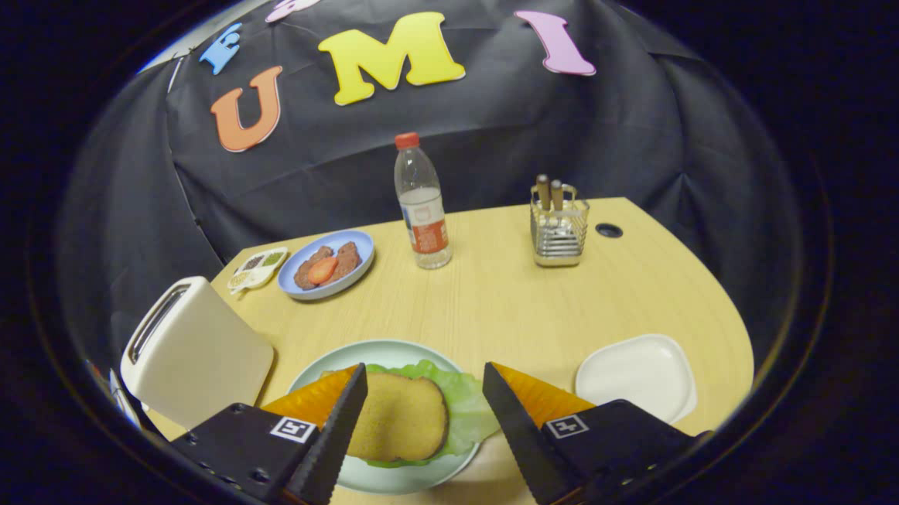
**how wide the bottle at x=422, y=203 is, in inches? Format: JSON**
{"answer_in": 2.4}

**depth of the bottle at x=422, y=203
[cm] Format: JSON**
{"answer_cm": 34.5}

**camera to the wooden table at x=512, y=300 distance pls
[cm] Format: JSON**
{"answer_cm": 31.4}

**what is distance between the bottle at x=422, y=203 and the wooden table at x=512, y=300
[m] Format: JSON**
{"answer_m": 0.197}

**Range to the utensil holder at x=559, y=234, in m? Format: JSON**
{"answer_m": 0.328}

